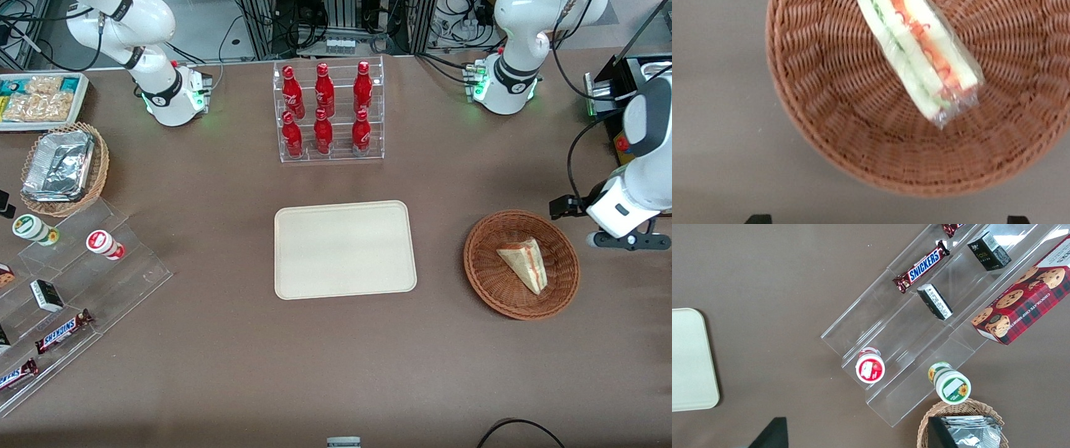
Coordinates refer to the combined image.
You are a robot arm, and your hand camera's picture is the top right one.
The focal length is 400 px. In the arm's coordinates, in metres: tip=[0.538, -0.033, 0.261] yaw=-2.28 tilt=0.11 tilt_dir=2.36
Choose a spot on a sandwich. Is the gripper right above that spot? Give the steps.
Sandwich: at (916, 43)
Where the gripper would land: (910, 77)
Gap right in the image ≈ 0.009 m
Gap up in the image ≈ 0.050 m
Image right, in the arm's axes = (cos(yaw), sin(yaw)) = (cos(-2.28), sin(-2.28)) = (-0.651, -0.759)
Image up, in the arm's axes = (-sin(yaw), cos(yaw)) = (0.759, -0.651)
Move = gap right × image right + gap up × image up = 0.009 × (-0.651, -0.759) + 0.050 × (0.759, -0.651) = (0.032, -0.039) m
Goal = tip + move = (0.538, -0.033) + (0.032, -0.039) = (0.570, -0.072) m
Distance to move = √(0.032² + (-0.039)²) = 0.050 m
Lined up (within 0.02 m)? 0.050 ≥ 0.02, so no
